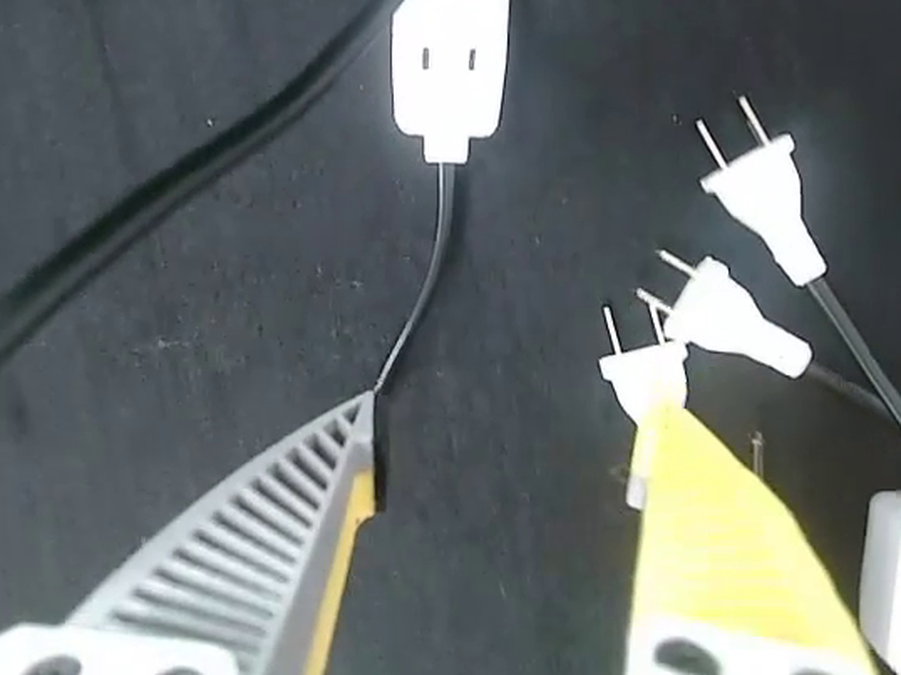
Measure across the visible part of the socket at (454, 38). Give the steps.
Actual size ≈ 2.9 cm
Endpoints: (392, 35), (507, 41)
Size in pixels = √((507 − 392)² + (41 − 35)²) = 115 px
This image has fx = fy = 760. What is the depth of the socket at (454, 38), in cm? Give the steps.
Depth = focal length × actual size / size in pixels = 760 × 2.9 / 115 = 19.2 cm
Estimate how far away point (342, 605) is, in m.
0.24
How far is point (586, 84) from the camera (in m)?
0.21
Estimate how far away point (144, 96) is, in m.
0.21
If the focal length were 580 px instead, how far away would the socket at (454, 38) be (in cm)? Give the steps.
Depth = focal length × actual size / size in pixels = 580 × 2.9 / 115 = 14.6 cm
